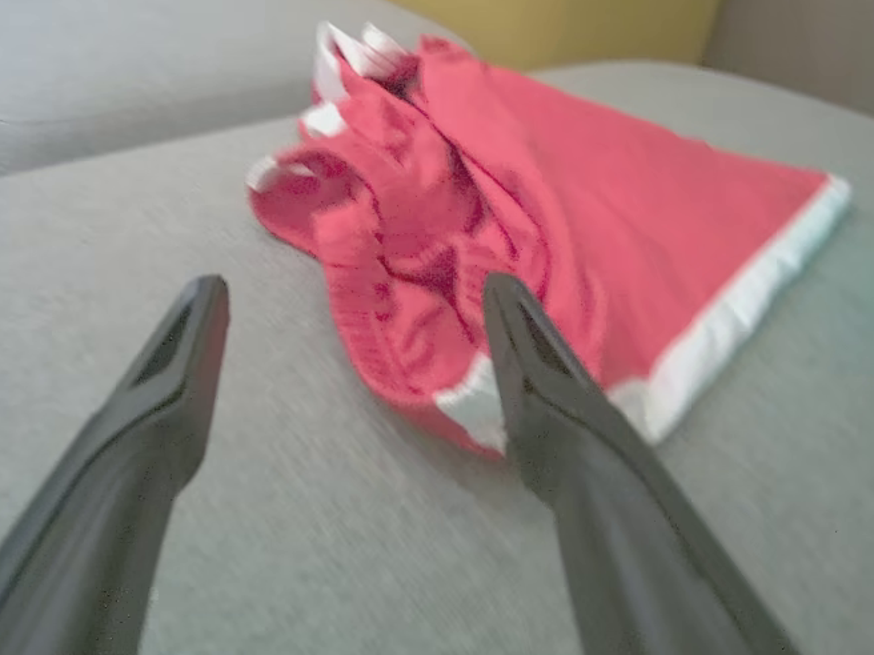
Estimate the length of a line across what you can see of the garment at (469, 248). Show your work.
True size: about 19.3 cm
Opposite edges: (252, 172), (740, 343)
Apparent size = sqrt((740 - 252)^2 + (343 - 172)^2) = 517 px
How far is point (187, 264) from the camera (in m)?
0.259
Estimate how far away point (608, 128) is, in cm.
34.1
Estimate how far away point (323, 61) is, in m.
0.401
